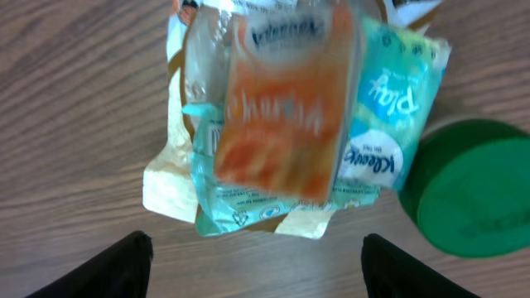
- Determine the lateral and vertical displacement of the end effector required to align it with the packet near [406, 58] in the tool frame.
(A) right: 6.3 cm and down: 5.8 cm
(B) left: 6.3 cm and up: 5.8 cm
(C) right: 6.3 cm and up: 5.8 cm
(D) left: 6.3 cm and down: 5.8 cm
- C
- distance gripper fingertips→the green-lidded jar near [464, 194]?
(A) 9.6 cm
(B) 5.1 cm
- A
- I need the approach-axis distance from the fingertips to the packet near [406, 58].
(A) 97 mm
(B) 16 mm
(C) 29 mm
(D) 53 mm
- D
